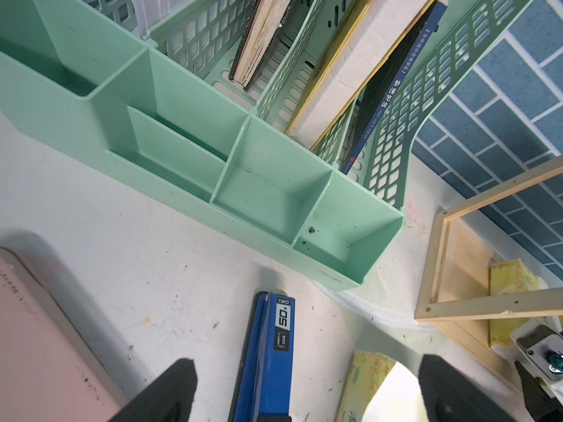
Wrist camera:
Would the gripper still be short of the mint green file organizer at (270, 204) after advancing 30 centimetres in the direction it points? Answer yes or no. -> No.
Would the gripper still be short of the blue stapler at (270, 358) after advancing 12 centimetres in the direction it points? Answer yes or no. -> No.
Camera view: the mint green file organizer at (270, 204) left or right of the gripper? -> Left.
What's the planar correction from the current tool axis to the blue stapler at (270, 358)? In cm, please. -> 2.8 centimetres left, 7.5 centimetres down.
